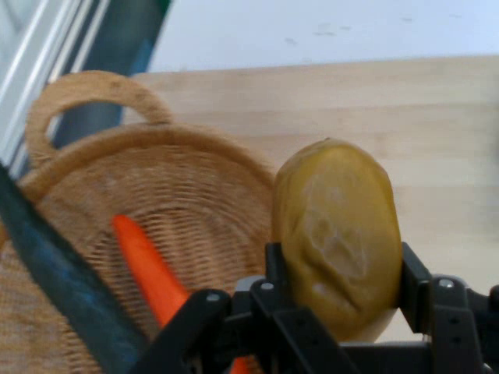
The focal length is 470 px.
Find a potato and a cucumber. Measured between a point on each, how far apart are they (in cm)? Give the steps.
Potato: at (337, 234), depth ≈ 16.0 cm
Cucumber: at (66, 284), depth ≈ 32.1 cm
Difference across the image ≈ 16.2 cm
Depth difference = 32.1 - 16.0 = 16.1 cm
Straight-line distance = √(difference across the image² + depth difference²) = √(16.2² + 16.1²) = 22.8 cm
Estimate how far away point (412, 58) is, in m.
0.42
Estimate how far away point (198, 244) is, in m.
0.38
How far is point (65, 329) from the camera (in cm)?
38.4
